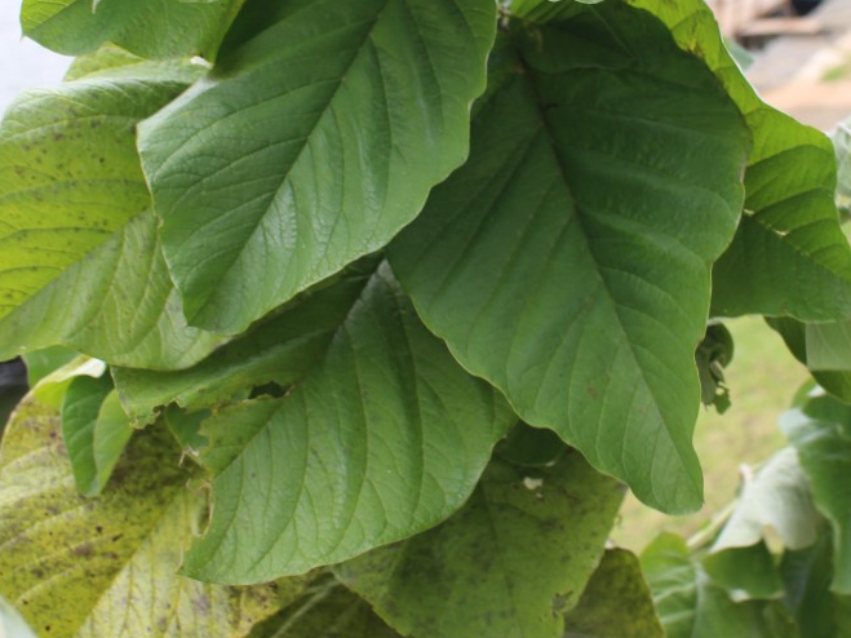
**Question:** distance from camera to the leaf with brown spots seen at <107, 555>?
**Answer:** 27.5 inches

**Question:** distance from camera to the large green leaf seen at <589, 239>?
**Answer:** 26.5 inches

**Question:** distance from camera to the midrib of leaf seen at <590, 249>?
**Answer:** 26.4 inches

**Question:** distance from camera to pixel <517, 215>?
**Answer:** 26.5 inches

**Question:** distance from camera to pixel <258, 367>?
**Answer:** 26.6 inches

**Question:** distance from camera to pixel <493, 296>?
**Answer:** 26.3 inches

